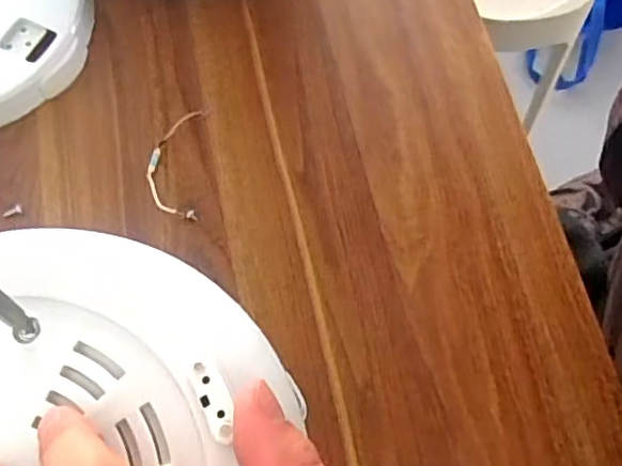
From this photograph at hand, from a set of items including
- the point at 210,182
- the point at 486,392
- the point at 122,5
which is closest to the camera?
the point at 486,392

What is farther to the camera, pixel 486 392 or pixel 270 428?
pixel 486 392

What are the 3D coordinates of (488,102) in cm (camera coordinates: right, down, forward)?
(13.2, -9.7, 47.5)

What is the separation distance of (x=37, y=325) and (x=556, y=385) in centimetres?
31.2

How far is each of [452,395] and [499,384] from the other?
1.21 inches

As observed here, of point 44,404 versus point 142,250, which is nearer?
point 44,404

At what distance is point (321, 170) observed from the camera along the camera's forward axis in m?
0.455

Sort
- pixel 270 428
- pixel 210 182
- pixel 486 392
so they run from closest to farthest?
pixel 270 428 < pixel 486 392 < pixel 210 182

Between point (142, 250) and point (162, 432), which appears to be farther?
point (142, 250)

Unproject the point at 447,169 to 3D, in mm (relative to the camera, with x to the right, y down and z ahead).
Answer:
(96, -45, 454)

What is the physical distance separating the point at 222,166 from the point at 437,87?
0.172m

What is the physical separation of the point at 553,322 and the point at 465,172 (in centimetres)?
11.7

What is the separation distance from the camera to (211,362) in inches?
8.38

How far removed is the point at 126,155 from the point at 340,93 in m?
0.163

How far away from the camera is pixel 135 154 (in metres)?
0.464

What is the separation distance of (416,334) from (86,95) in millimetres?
297

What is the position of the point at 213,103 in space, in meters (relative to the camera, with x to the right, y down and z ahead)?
(-0.072, -0.095, 0.472)

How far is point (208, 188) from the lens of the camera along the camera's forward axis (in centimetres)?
44.8

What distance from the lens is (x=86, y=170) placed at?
458mm

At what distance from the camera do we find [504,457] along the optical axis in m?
0.385

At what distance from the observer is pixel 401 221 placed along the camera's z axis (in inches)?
17.34

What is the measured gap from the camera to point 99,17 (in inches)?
19.48

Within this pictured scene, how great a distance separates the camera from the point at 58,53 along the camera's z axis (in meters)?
0.467
